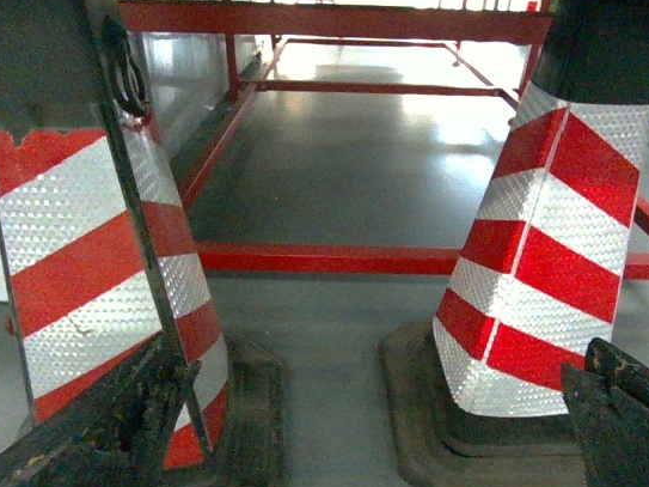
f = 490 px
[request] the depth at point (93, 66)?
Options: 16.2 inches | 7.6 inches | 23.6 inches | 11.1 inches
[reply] 16.2 inches
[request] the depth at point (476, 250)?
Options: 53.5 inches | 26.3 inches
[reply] 26.3 inches
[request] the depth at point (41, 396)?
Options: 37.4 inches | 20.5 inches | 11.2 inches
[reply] 20.5 inches
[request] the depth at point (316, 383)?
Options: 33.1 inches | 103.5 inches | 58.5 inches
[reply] 33.1 inches
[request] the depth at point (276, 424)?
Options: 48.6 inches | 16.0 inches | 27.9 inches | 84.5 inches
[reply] 27.9 inches
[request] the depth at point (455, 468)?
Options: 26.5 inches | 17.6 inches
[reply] 26.5 inches
